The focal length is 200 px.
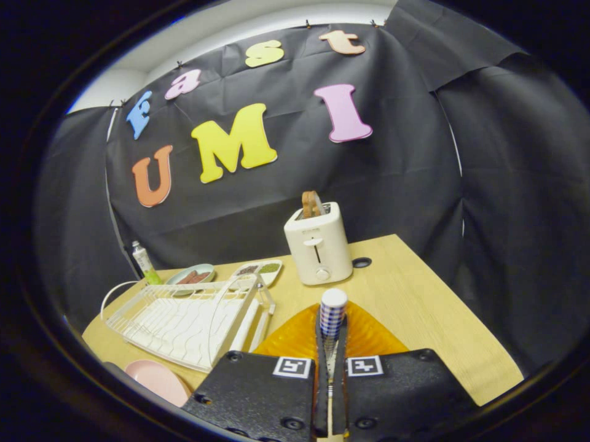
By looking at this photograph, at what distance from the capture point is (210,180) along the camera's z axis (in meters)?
0.75

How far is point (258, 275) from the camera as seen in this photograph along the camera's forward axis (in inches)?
14.64

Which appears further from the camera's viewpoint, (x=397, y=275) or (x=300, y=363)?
(x=397, y=275)

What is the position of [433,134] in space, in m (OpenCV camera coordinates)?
(0.511, -0.397, 0.553)

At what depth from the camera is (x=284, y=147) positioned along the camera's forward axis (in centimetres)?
68.7

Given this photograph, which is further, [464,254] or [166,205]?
[166,205]

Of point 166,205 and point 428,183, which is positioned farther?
point 166,205

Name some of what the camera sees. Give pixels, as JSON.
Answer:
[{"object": "spoon", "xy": [333, 313]}]

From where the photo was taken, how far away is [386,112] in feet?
1.94

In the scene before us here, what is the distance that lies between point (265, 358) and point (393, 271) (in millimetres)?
392

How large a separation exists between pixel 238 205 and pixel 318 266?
18.85 inches

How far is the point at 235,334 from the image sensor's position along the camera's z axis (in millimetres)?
216

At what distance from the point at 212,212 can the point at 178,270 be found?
1.292 ft

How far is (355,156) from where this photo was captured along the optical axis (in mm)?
655

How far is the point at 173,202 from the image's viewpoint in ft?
2.57

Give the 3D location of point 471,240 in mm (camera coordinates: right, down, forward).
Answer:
(708, 88, 561)

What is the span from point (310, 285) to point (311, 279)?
2.7 cm

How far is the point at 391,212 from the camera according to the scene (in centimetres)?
67.1
